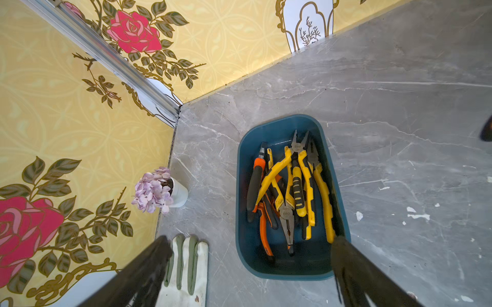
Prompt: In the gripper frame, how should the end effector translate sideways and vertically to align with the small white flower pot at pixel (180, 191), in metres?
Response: 0.164 metres to the left / 0.188 metres down

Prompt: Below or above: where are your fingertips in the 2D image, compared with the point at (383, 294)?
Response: above

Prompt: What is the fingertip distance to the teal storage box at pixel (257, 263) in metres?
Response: 0.207 metres

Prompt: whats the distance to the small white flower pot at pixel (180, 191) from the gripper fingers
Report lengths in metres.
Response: 0.366 metres

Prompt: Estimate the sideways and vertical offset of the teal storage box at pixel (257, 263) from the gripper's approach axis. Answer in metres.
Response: 0.015 metres to the right / 0.181 metres down

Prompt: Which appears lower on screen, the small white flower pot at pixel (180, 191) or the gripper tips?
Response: the gripper tips

